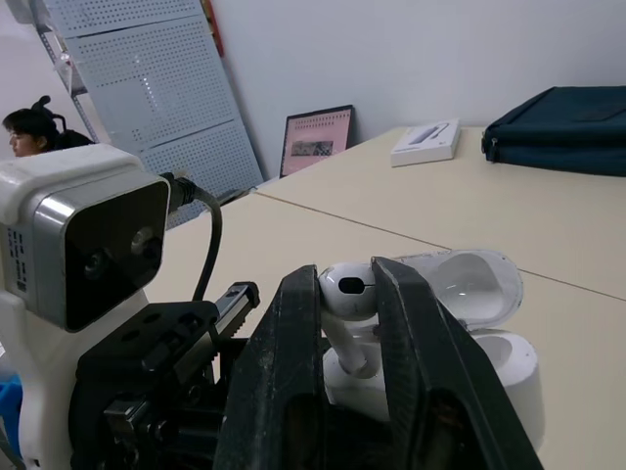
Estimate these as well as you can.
### I'm trying to figure out if the spot at pixel column 338, row 128 or the earbud at column 342, row 283 is closer to the camera. Which?
The earbud at column 342, row 283.

### Would the spot at pixel column 15, row 211 be farther from the viewpoint than the spot at pixel column 211, row 372?
No.

### What depth does the camera see the spot at pixel column 141, row 332 at? Report lengths in centimeters.
13 cm.

